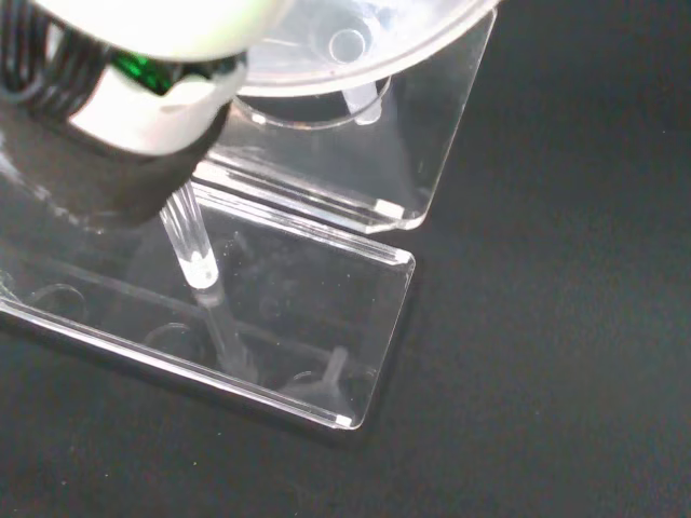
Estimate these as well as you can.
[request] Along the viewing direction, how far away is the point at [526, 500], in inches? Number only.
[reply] 11.6
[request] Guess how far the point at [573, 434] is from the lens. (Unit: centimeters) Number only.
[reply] 30.8
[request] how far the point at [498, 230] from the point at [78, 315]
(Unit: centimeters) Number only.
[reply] 21.9
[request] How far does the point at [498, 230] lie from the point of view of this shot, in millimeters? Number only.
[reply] 356
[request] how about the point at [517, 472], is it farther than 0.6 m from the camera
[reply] no
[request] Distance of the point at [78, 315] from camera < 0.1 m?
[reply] no
